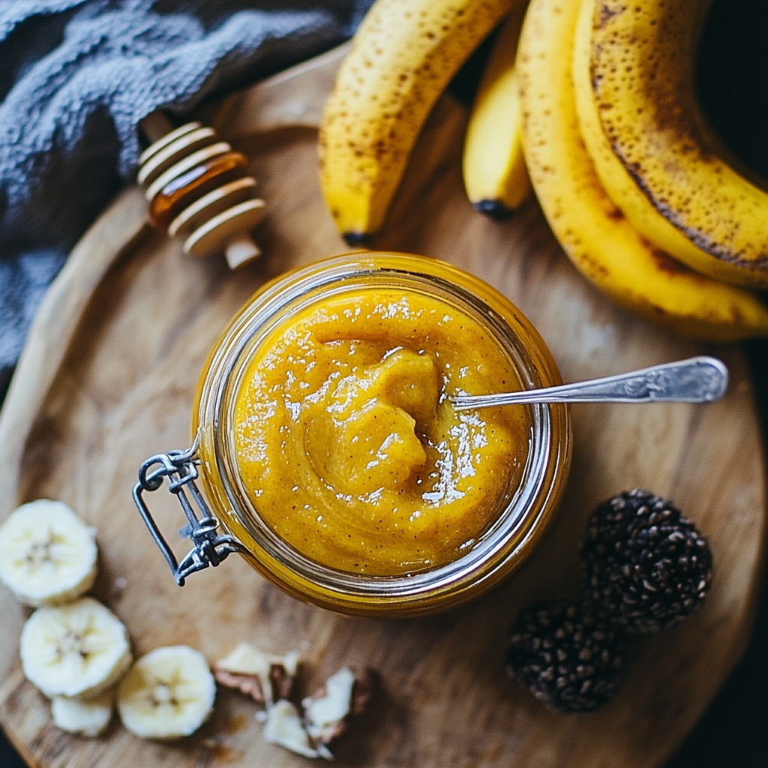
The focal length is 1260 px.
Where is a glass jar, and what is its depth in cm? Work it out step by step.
Position in the image: (241, 501)
Edge pixels: (133, 491), (567, 412)
Size in pixels = sqrt((567 - 133)**2 + (491 - 412)**2) = 441 px
Real size ~ 11.9 cm
Distance = focal length * real size / size in pixels = 1260 * 11.9 / 441 = 34.0 cm
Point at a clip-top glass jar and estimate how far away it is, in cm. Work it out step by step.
Position in the image: (370, 439)
Edge pixels: (133, 491), (564, 406)
Size in pixels = sqrt((564 - 133)**2 + (491 - 406)**2) = 439 px
Real size ~ 11.7 cm
Distance = focal length * real size / size in pixels = 1260 * 11.7 / 439 = 33.6 cm
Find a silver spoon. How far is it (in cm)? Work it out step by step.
Position in the image: (624, 386)
Edge pixels: (453, 405), (727, 377)
Size in pixels = sqrt((727 - 453)**2 + (405 - 377)**2) = 275 px
Real size ~ 6.8 cm
Distance = focal length * real size / size in pixels = 1260 * 6.8 / 275 = 31.2 cm
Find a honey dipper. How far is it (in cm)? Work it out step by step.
Position in the image: (199, 190)
Edge pixels: (148, 116), (248, 260)
Size in pixels = sqrt((248 - 148)**2 + (260 - 116)**2) = 175 px
Real size ~ 5.5 cm
Distance = focal length * real size / size in pixels = 1260 * 5.5 / 175 = 39.6 cm
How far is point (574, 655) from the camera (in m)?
0.375
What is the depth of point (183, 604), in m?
0.401
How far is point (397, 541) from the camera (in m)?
0.332
